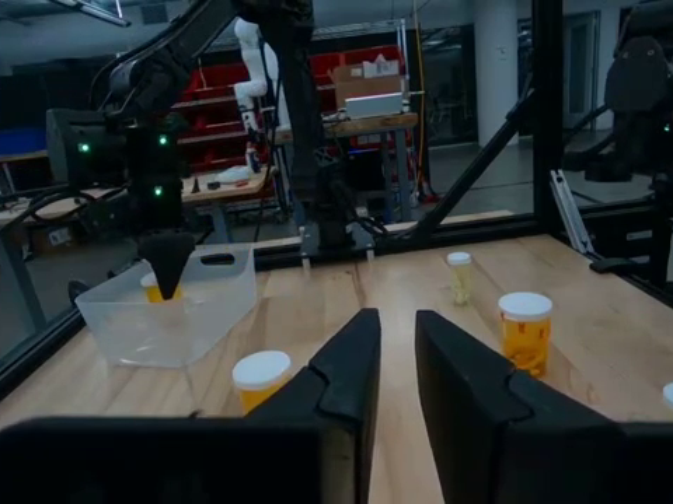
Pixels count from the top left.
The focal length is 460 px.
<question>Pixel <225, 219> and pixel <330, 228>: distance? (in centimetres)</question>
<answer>164.0 cm.</answer>
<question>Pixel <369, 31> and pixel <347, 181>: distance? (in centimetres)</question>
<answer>400.5 cm.</answer>
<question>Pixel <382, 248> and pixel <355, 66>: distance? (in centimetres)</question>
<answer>272.5 cm.</answer>
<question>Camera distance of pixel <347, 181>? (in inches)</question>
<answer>29.3 in.</answer>
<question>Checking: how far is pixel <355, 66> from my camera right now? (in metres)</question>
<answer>3.168 m.</answer>
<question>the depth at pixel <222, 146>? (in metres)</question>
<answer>4.704 m.</answer>
